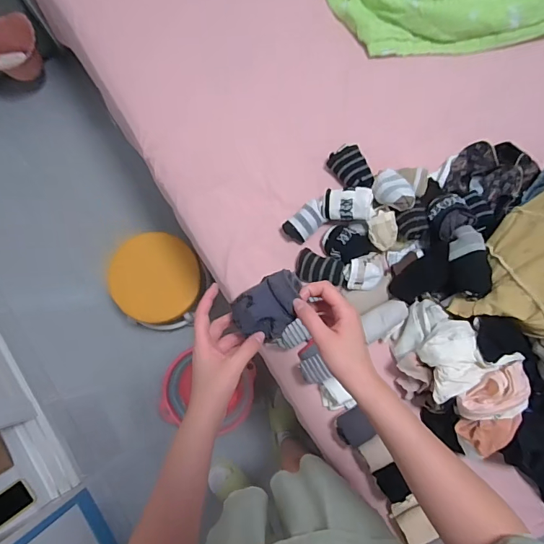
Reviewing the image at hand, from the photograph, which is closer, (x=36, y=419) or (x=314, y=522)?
(x=314, y=522)

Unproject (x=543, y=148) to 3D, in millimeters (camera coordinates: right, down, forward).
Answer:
(558, -249, 866)

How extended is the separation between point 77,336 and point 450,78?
134.4cm

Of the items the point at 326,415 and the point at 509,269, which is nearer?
the point at 509,269

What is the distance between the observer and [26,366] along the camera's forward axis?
1278mm

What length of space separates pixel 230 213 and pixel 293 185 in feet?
0.447

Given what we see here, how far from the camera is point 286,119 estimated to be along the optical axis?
0.806 metres

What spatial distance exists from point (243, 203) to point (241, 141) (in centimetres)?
11.9

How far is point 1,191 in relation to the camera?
1465 millimetres

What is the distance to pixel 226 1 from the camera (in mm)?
839

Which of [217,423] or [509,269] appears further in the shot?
[509,269]

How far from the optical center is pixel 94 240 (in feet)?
5.116

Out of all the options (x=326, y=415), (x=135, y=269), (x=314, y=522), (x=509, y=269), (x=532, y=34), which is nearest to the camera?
(x=314, y=522)

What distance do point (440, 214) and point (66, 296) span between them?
1.292 meters

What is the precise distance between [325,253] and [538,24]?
2.103ft

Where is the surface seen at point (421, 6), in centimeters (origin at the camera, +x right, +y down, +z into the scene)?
(28.9, -50.9, 84.0)

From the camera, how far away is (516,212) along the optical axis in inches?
26.99

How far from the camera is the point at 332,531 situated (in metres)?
0.510

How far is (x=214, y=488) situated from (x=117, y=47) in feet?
3.818

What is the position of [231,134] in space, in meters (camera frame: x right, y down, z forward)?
(-0.080, -0.262, 0.819)

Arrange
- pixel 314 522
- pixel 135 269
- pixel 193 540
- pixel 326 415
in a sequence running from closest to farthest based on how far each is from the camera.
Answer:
pixel 193 540 → pixel 314 522 → pixel 326 415 → pixel 135 269

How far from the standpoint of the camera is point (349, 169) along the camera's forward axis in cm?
80.9

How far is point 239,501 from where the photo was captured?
0.690 m
